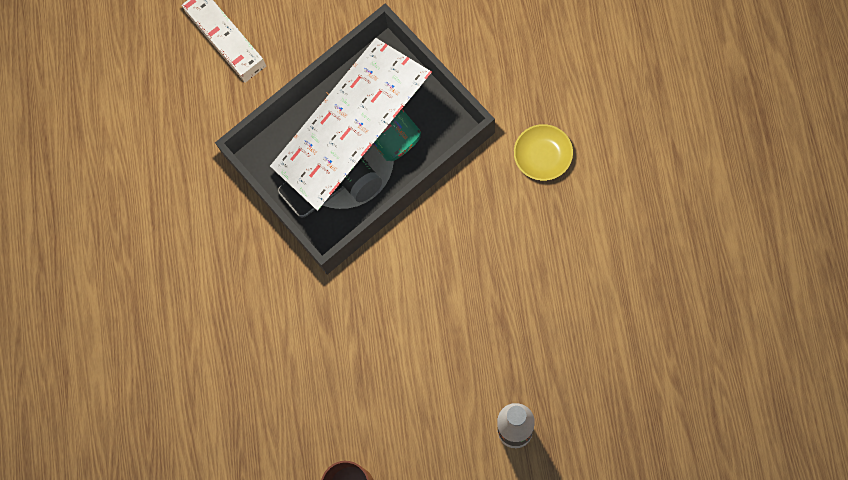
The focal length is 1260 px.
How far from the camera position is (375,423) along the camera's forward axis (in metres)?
2.174

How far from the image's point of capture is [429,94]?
231.5 cm

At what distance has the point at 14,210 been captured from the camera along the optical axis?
2.311 m

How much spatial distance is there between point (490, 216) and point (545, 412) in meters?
0.362

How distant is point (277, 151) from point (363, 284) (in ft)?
0.978

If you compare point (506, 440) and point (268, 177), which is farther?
point (268, 177)

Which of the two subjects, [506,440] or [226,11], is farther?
[226,11]

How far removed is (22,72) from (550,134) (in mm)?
1001

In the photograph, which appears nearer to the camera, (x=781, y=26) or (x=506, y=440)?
(x=506, y=440)

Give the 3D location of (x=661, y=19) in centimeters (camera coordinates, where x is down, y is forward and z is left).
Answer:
(-40.8, 232.7, -43.9)

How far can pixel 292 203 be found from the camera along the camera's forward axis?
2244 millimetres

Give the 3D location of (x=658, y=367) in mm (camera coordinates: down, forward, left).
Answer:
(220, 2168, -404)

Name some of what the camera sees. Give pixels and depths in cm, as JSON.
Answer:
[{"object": "bowl", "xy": [543, 152], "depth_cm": 227.2}, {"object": "box", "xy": [225, 37], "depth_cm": 232.9}]

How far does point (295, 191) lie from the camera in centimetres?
225.3

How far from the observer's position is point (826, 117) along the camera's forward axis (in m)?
2.261

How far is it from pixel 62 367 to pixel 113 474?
0.214 metres

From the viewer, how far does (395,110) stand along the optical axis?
209.0 centimetres

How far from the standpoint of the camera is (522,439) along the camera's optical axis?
79.32 inches
